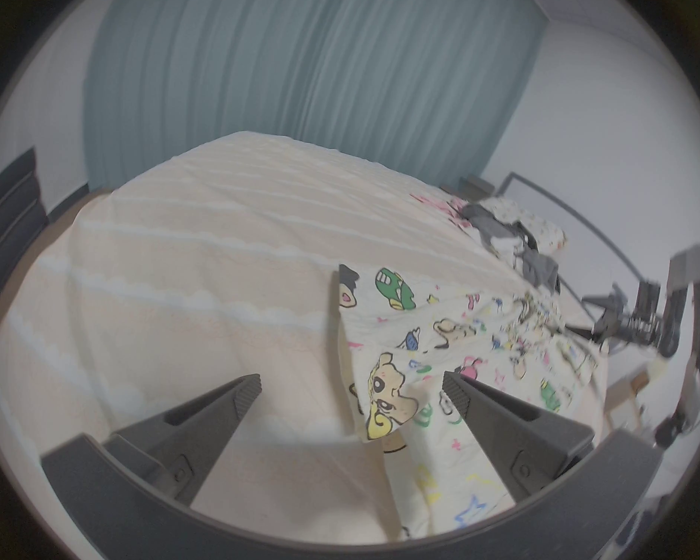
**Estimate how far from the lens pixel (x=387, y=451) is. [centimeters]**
8.0cm.

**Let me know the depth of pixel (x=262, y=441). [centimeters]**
7.4cm.

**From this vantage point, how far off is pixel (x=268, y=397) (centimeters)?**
9.3cm.

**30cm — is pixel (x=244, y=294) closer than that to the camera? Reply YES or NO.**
YES.

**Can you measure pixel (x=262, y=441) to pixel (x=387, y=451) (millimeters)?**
65mm.

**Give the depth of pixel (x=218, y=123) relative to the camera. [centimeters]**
84.0cm.

